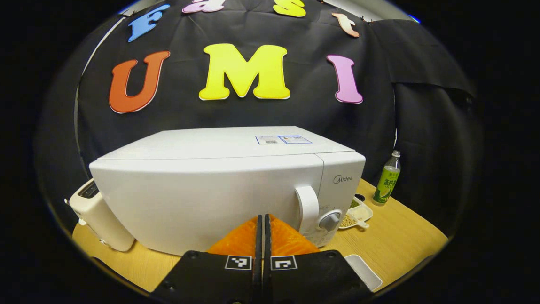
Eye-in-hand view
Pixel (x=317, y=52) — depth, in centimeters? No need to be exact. The camera is 53 centimeters from pixel (x=317, y=52).
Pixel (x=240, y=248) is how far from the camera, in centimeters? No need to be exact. It's 8 centimeters away.
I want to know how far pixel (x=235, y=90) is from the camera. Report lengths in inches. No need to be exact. That's 19 inches.
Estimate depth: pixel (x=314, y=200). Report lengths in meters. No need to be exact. It's roughly 0.14 meters from the lens.
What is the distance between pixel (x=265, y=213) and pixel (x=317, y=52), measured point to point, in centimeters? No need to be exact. It comes to 74 centimeters.
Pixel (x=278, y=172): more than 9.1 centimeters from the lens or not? Yes.
